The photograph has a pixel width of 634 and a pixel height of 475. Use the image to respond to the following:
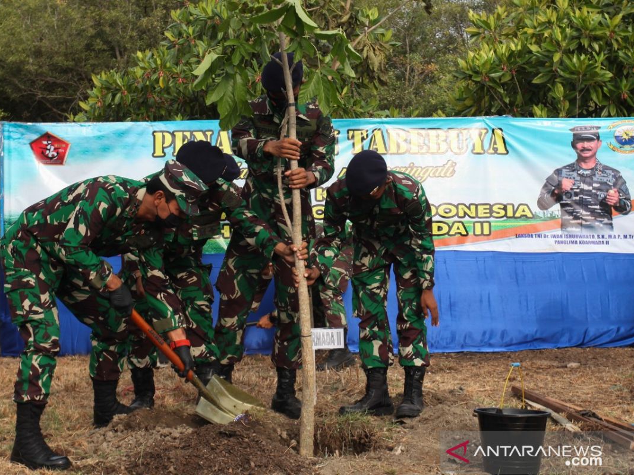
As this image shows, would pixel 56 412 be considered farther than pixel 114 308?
Yes

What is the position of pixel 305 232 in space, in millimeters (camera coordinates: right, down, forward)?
(-82, -37, 5780)

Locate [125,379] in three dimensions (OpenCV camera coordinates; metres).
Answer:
(-1.62, 1.21, 6.77)

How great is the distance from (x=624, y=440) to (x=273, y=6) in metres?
3.18

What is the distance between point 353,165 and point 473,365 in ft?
10.0

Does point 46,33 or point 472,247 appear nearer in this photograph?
point 472,247

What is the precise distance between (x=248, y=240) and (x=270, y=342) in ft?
8.44

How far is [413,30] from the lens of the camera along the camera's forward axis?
2453 cm

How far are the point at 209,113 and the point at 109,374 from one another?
4.47 m

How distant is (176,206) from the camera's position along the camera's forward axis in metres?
4.50

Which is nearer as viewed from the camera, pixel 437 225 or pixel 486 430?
pixel 486 430

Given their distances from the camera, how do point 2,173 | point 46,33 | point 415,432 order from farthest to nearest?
point 46,33
point 2,173
point 415,432

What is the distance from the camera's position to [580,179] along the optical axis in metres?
7.80

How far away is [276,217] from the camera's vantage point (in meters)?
5.80

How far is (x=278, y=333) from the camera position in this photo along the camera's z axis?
5502 millimetres

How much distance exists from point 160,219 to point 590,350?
4.79m

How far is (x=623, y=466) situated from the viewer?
4.08 m

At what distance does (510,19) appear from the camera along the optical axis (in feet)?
32.8

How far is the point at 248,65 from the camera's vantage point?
28.4ft

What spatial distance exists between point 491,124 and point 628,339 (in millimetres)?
2544

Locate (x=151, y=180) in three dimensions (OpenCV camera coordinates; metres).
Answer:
(-0.95, -0.33, 4.59)

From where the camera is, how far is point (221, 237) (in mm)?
7644

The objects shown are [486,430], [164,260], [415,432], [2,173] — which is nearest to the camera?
[486,430]
